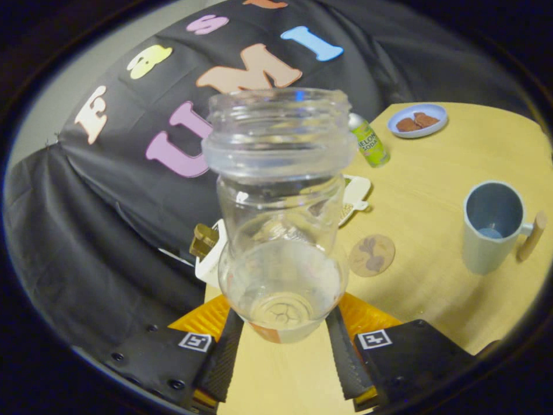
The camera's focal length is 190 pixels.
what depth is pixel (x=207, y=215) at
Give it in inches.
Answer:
It's about 30.1 in away.
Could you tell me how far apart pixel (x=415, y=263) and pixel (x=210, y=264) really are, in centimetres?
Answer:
approx 35.1 cm
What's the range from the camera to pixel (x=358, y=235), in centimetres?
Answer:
About 33.9 cm.
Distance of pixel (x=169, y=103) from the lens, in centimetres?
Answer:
Close to 56.9 cm.
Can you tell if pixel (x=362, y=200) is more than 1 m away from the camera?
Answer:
no
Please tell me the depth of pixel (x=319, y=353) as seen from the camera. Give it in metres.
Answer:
It's roughly 0.202 m from the lens.
